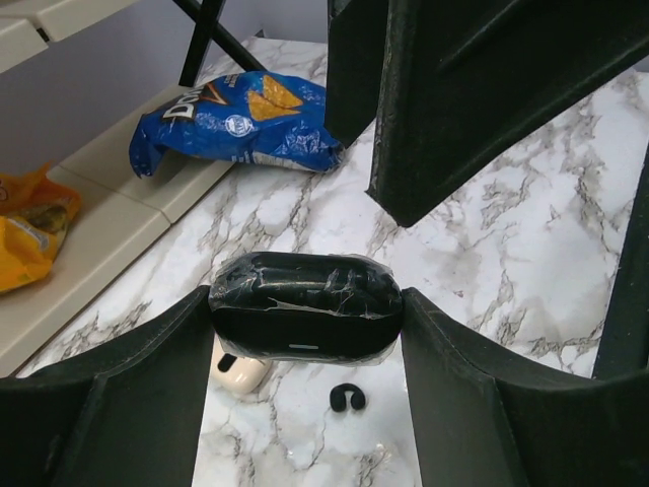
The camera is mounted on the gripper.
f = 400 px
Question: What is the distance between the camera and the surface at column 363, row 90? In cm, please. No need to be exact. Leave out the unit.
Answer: 17

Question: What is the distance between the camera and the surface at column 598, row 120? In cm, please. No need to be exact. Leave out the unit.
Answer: 46

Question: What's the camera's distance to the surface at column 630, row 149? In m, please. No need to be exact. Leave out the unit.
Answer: 0.42

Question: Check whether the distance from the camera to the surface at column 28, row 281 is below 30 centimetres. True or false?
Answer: False

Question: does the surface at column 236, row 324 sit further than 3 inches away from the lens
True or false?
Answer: True

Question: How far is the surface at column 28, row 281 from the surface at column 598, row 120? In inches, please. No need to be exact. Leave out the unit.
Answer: 25

